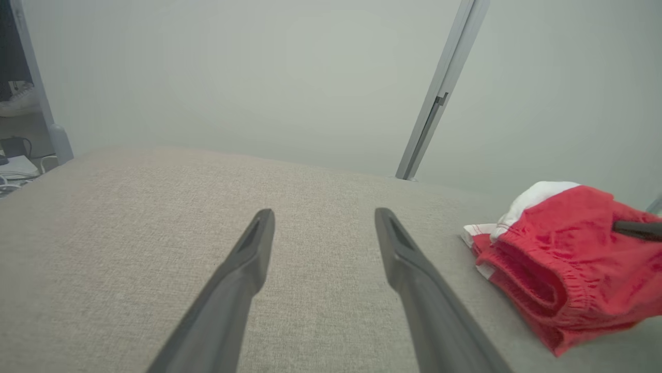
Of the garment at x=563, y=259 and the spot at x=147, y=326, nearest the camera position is the spot at x=147, y=326.
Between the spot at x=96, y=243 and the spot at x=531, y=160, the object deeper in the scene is the spot at x=531, y=160.
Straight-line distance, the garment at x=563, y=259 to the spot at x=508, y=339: 0.084m.
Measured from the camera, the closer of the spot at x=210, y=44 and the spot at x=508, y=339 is the spot at x=508, y=339.
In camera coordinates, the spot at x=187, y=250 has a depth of 0.223m.
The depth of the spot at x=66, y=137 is 0.648m.
